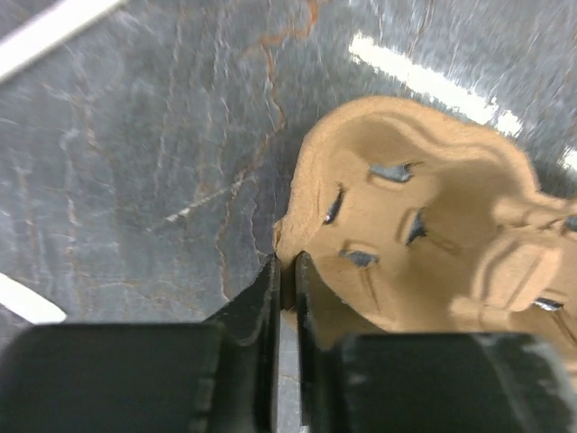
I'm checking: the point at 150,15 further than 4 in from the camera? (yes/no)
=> Yes.
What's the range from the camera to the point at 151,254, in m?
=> 0.184 m.
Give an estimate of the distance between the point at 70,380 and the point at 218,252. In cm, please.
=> 15.6 cm.
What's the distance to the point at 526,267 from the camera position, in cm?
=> 13.2 cm.
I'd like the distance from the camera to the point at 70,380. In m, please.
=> 0.031 m.
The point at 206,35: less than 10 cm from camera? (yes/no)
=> No.
